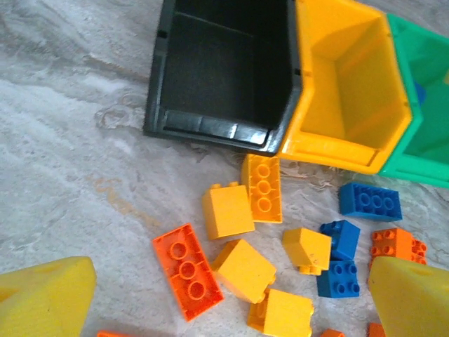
From the wrist camera, does the orange-red flat brick at <188, 270> show up left or right of the gripper?

left

In a straight line, how far is the black bin at <224, 78> from the fingertips, in cm?

24.6 cm

What's the along-axis gap between the gripper tips and the orange-red flat brick at <188, 270>, in cm?

8.8 cm

